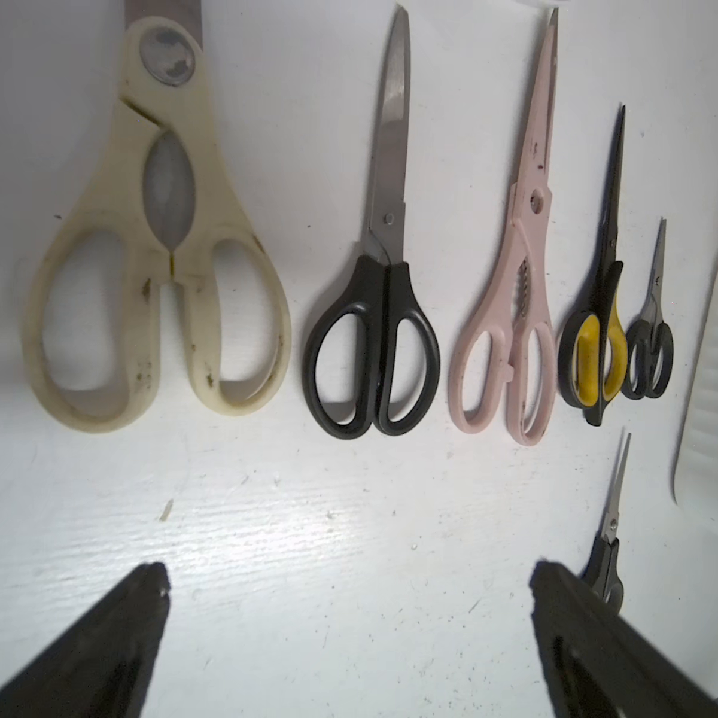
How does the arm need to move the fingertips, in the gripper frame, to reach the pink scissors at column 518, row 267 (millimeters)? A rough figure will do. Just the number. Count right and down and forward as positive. 90, -28, 151
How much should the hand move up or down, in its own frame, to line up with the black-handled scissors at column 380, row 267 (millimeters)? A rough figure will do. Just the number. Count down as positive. -41
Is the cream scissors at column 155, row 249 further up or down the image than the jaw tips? up
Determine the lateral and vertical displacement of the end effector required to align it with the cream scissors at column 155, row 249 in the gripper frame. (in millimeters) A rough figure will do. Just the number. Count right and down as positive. -63, -57
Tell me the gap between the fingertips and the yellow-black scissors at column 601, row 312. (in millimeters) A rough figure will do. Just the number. 226
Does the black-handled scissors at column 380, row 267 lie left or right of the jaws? right
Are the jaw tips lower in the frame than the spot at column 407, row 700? no
